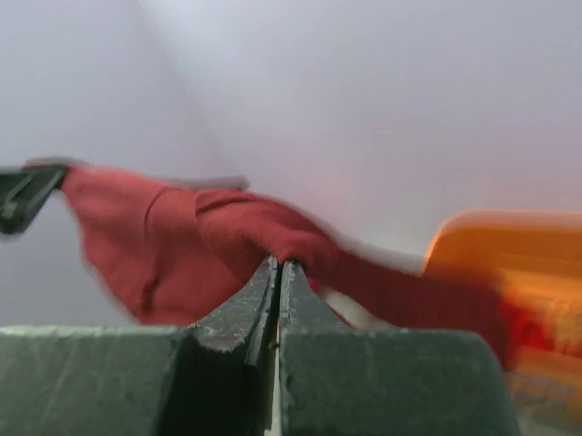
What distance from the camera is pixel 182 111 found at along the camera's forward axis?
0.92 metres

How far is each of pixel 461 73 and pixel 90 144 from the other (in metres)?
0.72

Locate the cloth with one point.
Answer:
(270, 234)

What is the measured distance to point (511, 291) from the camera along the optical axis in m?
0.67

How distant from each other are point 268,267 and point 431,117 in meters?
0.58

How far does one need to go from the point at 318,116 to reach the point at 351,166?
5.09 inches

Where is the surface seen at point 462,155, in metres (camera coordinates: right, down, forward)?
(0.299, -0.110, 0.634)

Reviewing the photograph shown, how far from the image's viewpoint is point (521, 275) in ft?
2.24

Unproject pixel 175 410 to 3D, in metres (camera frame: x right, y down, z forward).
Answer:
(-0.011, 0.018, 0.034)

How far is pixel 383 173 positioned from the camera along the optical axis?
0.76 metres

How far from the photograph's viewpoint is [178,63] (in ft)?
2.89

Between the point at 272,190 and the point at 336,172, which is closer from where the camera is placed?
the point at 336,172

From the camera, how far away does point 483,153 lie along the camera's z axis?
60.9 centimetres

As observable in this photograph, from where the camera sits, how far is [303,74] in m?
0.70

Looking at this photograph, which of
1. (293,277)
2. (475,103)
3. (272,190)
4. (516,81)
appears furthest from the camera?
(272,190)

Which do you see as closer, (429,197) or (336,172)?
(429,197)

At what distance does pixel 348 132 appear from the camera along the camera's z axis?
74.0 centimetres

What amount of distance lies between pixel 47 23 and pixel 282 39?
44.5cm
